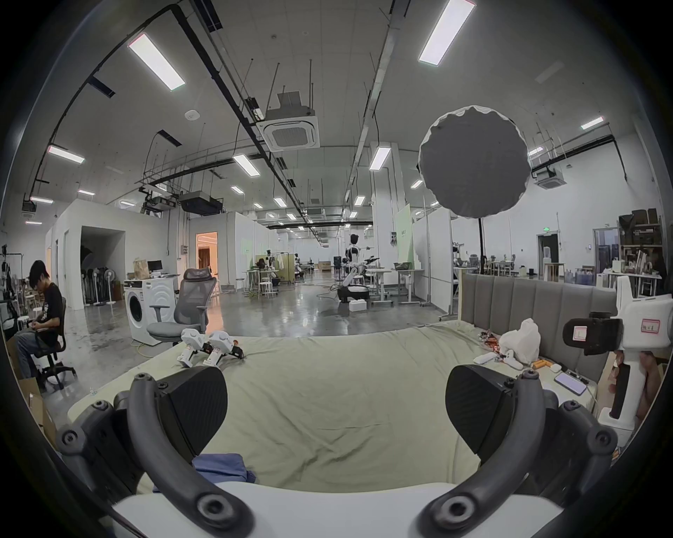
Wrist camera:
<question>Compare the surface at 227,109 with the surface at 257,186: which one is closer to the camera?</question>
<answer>the surface at 227,109</answer>
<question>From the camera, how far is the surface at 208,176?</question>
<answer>598 cm</answer>
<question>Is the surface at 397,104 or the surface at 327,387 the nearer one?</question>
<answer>the surface at 327,387</answer>
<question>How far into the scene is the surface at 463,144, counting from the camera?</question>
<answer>95 cm</answer>
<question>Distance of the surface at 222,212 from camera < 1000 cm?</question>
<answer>yes</answer>
